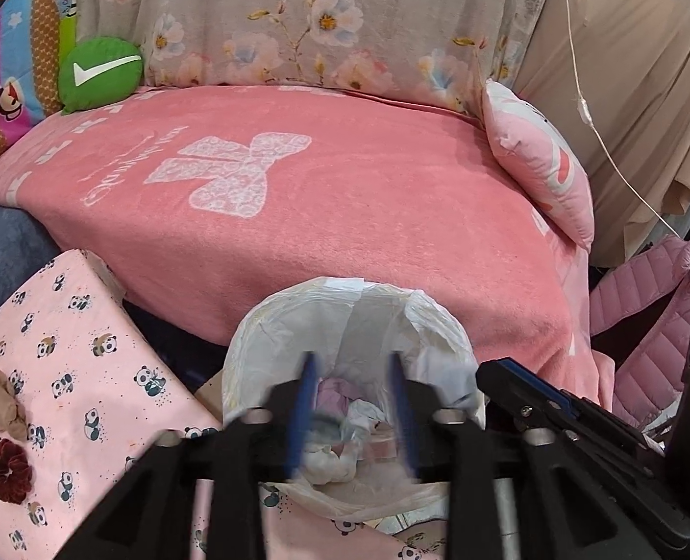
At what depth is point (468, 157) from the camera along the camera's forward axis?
574 millimetres

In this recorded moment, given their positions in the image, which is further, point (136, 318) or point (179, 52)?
point (179, 52)

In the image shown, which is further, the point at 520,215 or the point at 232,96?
the point at 232,96

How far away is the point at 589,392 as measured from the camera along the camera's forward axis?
44.9cm

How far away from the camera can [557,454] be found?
0.198ft

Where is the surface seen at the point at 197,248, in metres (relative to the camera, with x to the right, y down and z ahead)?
(-0.181, -0.038, 0.338)

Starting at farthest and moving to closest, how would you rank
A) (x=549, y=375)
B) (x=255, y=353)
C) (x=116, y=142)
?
(x=116, y=142) → (x=549, y=375) → (x=255, y=353)

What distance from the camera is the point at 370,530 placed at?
0.603ft

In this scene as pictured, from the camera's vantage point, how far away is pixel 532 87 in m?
0.589

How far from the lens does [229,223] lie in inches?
13.23

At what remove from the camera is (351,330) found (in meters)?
0.374

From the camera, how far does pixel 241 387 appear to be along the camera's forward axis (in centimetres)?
24.0

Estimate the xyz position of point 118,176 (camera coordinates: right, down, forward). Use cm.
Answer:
(-37.3, -16.9, 37.0)

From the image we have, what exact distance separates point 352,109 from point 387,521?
0.862 meters

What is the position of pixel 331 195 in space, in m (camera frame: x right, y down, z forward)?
(-0.020, -0.117, 0.404)

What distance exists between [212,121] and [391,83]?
19.76 inches

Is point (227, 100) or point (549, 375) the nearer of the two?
point (549, 375)

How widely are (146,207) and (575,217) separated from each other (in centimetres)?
80.5

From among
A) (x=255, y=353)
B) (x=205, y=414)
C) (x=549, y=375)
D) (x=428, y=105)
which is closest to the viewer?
(x=205, y=414)

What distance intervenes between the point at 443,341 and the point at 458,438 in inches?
9.68

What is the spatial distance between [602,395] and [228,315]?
77.5 centimetres

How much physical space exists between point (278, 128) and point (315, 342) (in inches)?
16.34

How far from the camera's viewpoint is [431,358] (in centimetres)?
33.0
